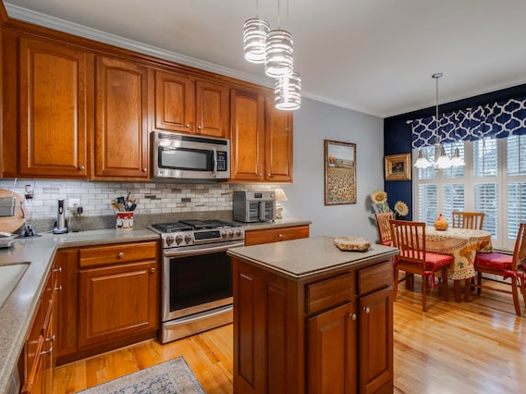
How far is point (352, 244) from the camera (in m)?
1.71
